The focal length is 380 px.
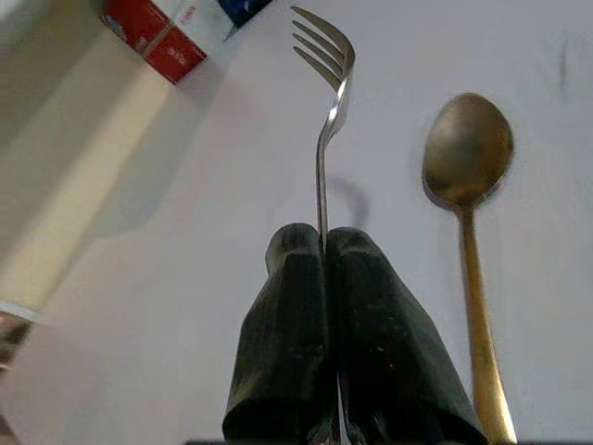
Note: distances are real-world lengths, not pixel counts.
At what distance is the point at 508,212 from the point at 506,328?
0.153 ft

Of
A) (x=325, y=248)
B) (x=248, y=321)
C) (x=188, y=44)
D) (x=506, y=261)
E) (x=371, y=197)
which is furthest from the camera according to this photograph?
(x=188, y=44)

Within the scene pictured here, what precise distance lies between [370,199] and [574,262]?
0.101m

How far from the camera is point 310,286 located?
2.69 inches

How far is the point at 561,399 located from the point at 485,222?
67 millimetres

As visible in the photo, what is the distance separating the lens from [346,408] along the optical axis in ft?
0.209

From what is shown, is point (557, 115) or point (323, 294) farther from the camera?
point (557, 115)

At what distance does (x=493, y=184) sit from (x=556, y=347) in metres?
0.071

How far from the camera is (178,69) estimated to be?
79.4 centimetres

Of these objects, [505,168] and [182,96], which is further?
[182,96]

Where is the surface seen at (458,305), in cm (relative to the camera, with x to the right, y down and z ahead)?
(5.9, 3.2, 13.8)

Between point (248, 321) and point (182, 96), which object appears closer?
point (248, 321)

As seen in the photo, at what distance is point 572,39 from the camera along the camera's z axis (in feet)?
0.578

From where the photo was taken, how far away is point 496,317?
0.417ft

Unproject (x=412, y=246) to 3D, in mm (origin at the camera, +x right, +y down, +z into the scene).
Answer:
(51, 12, 166)

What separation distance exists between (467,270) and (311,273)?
0.096 m

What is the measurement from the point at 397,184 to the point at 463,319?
8.3 centimetres

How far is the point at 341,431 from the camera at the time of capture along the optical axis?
6.5cm

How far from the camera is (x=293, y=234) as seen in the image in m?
0.097

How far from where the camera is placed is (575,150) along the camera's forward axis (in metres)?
0.141

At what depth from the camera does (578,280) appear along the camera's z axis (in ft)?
0.383

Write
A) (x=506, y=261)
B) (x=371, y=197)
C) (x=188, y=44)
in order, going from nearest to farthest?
(x=506, y=261) < (x=371, y=197) < (x=188, y=44)

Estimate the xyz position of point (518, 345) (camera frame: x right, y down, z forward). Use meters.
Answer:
(0.070, 0.040, 0.118)
